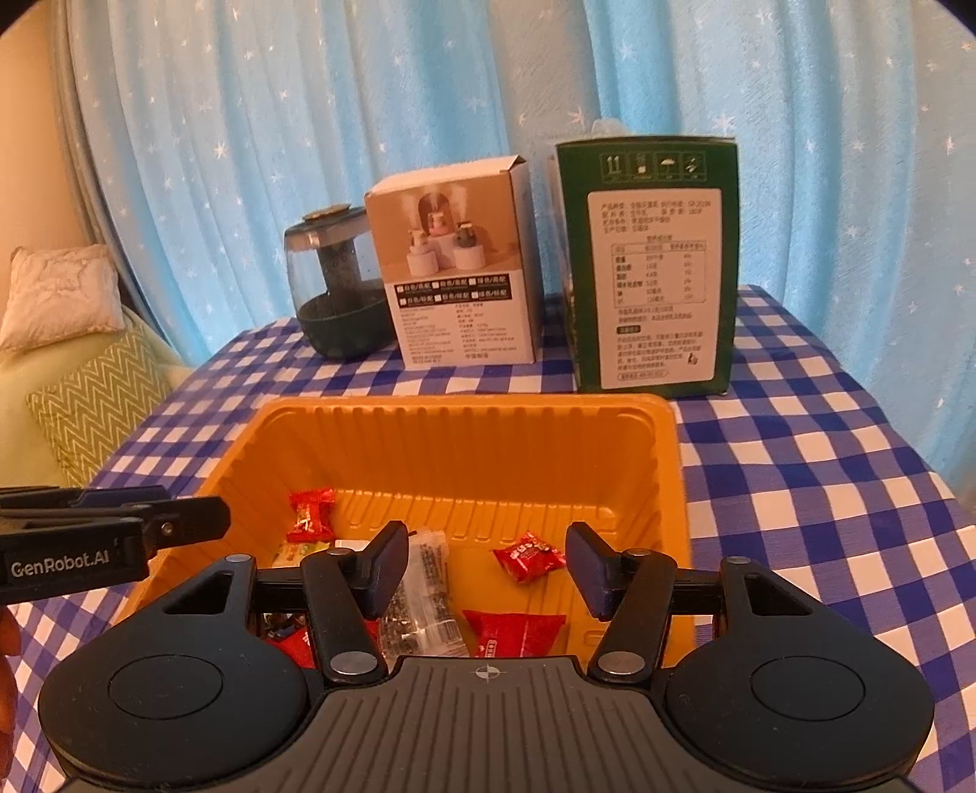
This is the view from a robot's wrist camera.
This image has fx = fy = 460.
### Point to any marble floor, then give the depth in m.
Not in frame

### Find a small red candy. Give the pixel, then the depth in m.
(x=528, y=557), 0.230 m

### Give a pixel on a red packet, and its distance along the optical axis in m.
(x=519, y=632), 0.191 m

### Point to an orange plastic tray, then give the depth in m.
(x=464, y=421), 0.265 m

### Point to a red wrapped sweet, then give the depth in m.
(x=310, y=513), 0.280 m

